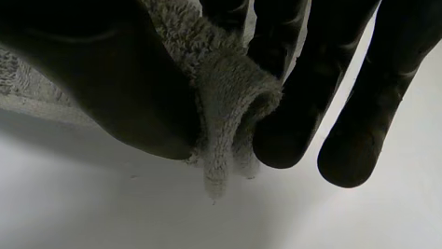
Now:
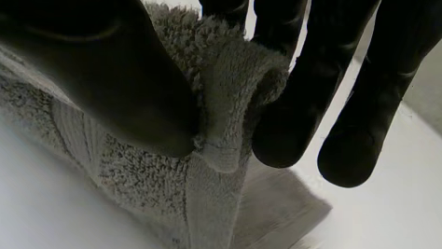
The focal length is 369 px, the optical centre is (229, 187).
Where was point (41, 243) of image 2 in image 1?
out of view
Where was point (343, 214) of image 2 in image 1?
[438, 220]
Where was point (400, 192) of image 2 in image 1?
out of view
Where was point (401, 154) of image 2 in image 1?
out of view
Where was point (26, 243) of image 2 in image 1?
out of view
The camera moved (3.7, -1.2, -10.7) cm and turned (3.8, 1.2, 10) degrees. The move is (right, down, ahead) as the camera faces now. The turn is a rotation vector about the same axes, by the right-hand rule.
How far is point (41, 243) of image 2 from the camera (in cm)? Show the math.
In image 1: out of view, so can't triangulate
Depth by eye ≈ 23.4 cm
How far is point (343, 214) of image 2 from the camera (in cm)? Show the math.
In image 1: (438, 220)
Lens distortion: small
Without the rotation = (438, 220) rotated by (-3.8, -1.2, -10) degrees = (434, 208)
Disparity in x = 434 − 343 = 91 px
Pixels from centre = 434 − 229 = 205 px
Depth = (focal length × move right − pixels from centre × move ahead) ÷ disparity = (369 × 3.7 − 205 × (-10.7)) ÷ 91 = (1365.3 − (-2193.5)) ÷ 91 = 3558.8 ÷ 91 = 39.1 cm
